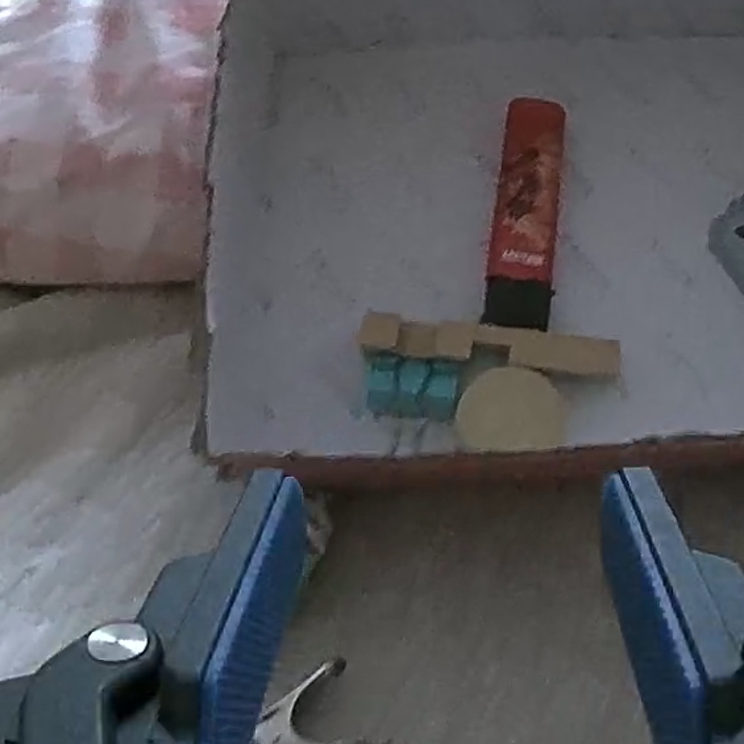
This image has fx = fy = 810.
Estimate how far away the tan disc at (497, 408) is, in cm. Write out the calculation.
Actual span ≈ 3.1 cm
Edge pixels: (457, 408), (565, 408)
Span in the image = 565 − 457 = 108 px
Depth = focal length × actual span / span in the image = 810 × 3.1 / 108 = 23.2 cm
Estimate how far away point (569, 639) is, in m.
0.191
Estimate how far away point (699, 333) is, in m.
0.244
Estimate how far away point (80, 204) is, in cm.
26.1
